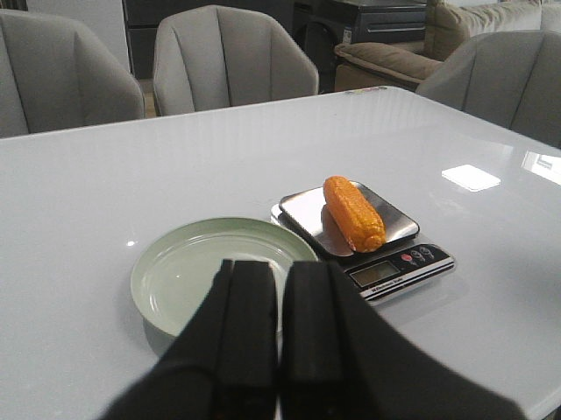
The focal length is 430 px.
the corn aperture needed: 1.7in
Euclidean the plate @ column 172, row 276–the corn @ column 359, row 222: 8.3in
viewer distance to the scale: 19.0in
